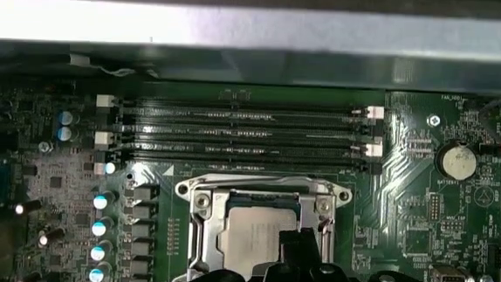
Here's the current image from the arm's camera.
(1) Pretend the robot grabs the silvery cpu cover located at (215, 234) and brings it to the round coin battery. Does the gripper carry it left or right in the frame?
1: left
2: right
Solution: 2
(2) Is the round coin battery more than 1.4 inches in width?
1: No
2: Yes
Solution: 1
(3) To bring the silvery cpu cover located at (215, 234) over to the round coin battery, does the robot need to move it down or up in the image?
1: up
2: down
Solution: 1
